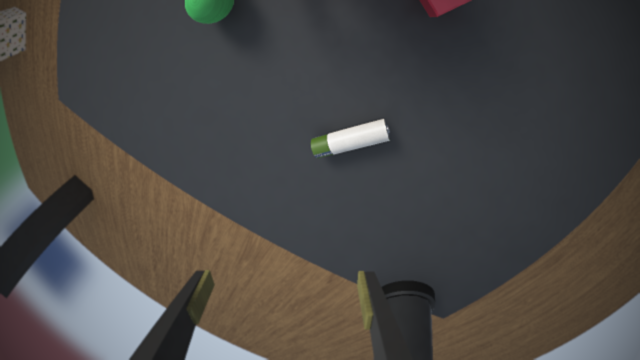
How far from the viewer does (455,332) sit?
1998mm

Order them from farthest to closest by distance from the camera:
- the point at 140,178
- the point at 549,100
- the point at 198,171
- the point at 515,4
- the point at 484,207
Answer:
1. the point at 140,178
2. the point at 198,171
3. the point at 484,207
4. the point at 549,100
5. the point at 515,4

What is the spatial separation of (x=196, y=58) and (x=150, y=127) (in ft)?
0.383

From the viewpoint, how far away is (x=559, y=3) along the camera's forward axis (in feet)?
0.371

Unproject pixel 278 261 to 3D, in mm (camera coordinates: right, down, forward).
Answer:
(-294, 577, 1793)

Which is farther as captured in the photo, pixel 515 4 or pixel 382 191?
pixel 382 191

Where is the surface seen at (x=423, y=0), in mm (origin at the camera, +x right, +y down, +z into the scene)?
(70, -121, 139)

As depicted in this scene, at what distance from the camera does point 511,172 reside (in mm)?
208

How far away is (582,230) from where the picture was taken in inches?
43.60

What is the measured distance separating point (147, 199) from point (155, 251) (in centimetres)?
79.7

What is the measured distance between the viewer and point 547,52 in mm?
140

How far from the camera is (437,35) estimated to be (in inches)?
6.41

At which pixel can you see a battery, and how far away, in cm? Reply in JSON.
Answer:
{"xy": [350, 139], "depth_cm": 20.9}

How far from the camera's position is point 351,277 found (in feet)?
1.117

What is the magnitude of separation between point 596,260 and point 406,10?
251.9 cm

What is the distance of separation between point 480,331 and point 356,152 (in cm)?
274.5

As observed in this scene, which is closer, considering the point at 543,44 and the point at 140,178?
the point at 543,44

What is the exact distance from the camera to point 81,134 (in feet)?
5.140
